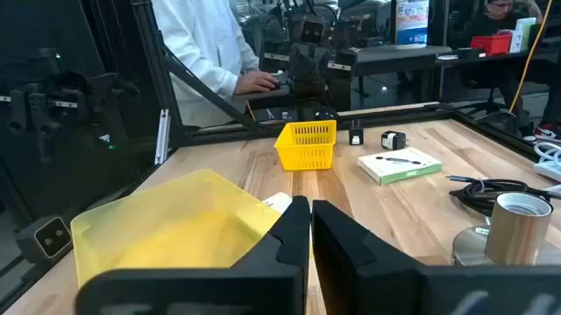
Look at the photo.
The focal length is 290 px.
Q1. Quick check: how far is point (430, 221) from point (175, 174) in inches?
A1. The distance separating point (430, 221) and point (175, 174) is roughly 19.6 inches.

Q2. What's the distance from my viewpoint to point (238, 234) in inches?
A2. The camera sees point (238, 234) at a depth of 15.5 inches.

Q3. When you look at this photo, can you tell me which of the two, point (421, 223) or point (175, 174), is positioned farther away from the camera that took it?
A3. Comparing point (175, 174) and point (421, 223), the more distant object is point (175, 174).

Q4. Tell me how far into the scene point (32, 278) sits, measured from the camera. I need it in inches.
A4. Point (32, 278) appears at a camera distance of 14.0 inches.

Q5. Give me the direct distance from point (179, 140) to point (421, 223). I need it in inches.
A5. Between point (179, 140) and point (421, 223), the distance is 25.4 inches.

Q6. Distance of point (179, 140) from the lens in inches?
A6. Point (179, 140) has a depth from the camera of 30.9 inches.

Q7. Can you tell me which is farther away, point (467, 85) or point (430, 221)?
A7. Of point (467, 85) and point (430, 221), the more distant from the viewpoint is point (467, 85).

